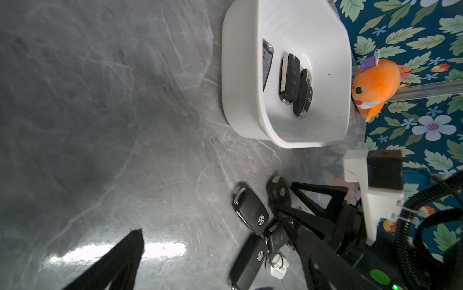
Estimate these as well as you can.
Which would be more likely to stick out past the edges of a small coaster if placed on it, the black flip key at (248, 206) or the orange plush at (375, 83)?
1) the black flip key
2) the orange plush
2
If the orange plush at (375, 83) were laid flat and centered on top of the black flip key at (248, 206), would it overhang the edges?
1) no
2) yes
2
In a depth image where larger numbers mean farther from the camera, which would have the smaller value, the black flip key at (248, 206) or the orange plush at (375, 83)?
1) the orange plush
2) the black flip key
2
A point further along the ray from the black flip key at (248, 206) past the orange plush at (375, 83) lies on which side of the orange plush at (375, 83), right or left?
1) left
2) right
2
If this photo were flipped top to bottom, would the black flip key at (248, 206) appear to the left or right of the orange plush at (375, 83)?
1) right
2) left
2
